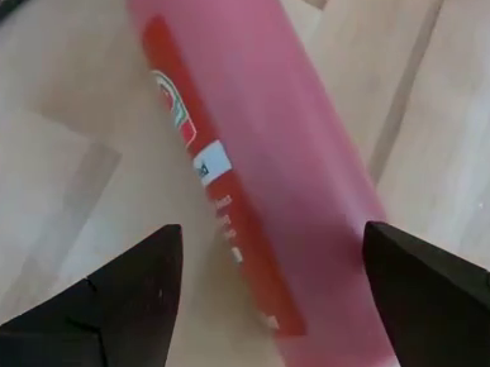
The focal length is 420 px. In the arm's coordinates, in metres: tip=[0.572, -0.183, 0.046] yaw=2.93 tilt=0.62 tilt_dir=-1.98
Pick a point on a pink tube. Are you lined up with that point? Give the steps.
Pink tube: pixel (251, 166)
Where the gripper would land if it went straight down: (270, 252)
Error right in the picture ≈ -0.006 m
Error up in the picture ≈ 0.025 m
Picture right, in the arm's axes = (cos(yaw), sin(yaw)) = (cos(2.93), sin(2.93)) = (-0.978, 0.210)
Picture up, in the arm's axes = (-sin(yaw), cos(yaw)) = (-0.210, -0.978)
Move = error right * picture right + error up * picture up = -0.006 * (-0.978, 0.210) + 0.025 * (-0.210, -0.978) = (0.001, -0.026) m
Target = tip + move = (0.572, -0.183) + (0.001, -0.026) = (0.573, -0.209) m
Length of the move = sqrt(0.001^2 + (-0.026)^2) = 0.026 m
Lined up (within 0.02 m)? 0.026 >= 0.02, so no
